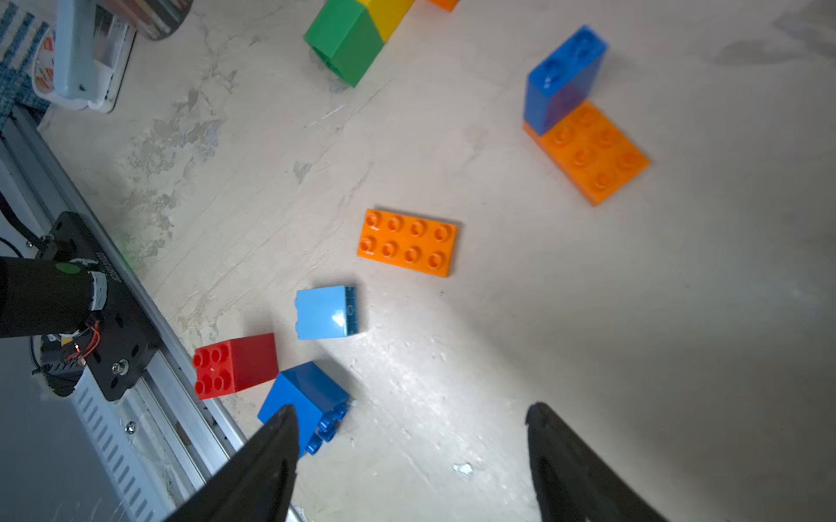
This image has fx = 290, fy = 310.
For the light blue brick at pixel (323, 311), the width is four centimetres.
Measured in 3D, the distance from the red brick at pixel (235, 366) to the orange plate at pixel (583, 135) is twenty-five centimetres.
For the orange plate versus the light blue brick at pixel (323, 311), closer to the camera is the orange plate.
